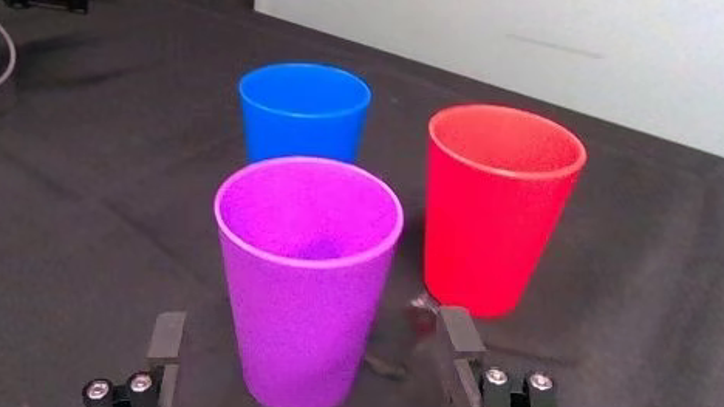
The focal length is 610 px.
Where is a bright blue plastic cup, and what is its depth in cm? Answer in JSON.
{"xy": [331, 95], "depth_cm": 32.5}
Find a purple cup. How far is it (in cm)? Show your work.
Pixel: (310, 226)
Edge pixels: (299, 157), (341, 402)
Size in the image = √((341 - 299)² + (402 - 157)²) = 249 px
True size ≈ 9.5 cm
Distance from the camera = focal length · true size / size in the image = 610 · 9.5 / 249 = 23.3 cm
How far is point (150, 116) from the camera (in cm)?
45.0
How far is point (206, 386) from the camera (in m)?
0.240
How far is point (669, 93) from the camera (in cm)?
69.5
